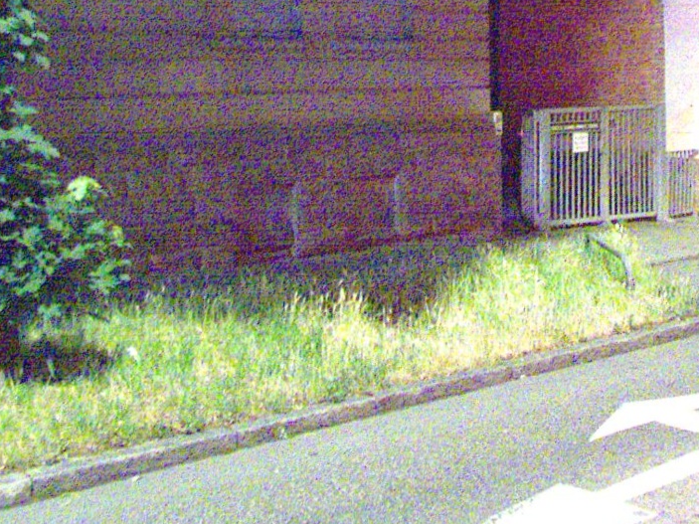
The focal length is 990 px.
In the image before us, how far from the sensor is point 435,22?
1066 centimetres

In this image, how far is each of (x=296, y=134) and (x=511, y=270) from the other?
2.71 metres

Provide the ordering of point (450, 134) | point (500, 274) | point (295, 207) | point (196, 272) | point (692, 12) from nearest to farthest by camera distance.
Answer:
point (500, 274), point (196, 272), point (295, 207), point (450, 134), point (692, 12)

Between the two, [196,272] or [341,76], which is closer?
[196,272]

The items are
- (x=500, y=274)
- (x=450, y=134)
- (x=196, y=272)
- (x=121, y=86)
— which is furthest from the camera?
(x=450, y=134)

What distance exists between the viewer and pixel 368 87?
33.2ft

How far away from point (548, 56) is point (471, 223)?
20.8 ft

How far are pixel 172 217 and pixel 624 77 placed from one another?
9375 mm

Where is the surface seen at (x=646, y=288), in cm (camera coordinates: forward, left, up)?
(799, -236, -19)

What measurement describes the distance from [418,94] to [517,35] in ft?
23.1

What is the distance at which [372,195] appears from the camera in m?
10.4

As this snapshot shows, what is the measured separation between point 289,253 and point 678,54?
8034 millimetres

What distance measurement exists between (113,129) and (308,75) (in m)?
2.14

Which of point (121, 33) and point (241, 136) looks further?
point (241, 136)

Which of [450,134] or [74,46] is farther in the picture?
[450,134]

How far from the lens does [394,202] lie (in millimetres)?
10621

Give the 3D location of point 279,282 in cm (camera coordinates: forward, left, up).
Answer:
(842, 59, -16)

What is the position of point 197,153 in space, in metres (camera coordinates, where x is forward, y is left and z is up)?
(8.75, 1.36, 0.94)

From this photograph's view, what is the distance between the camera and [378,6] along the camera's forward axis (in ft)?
33.8

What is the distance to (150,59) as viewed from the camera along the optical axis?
27.7ft

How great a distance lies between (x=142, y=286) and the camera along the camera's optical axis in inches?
322

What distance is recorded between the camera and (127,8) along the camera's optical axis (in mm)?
8225

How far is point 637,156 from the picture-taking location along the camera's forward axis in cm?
1551
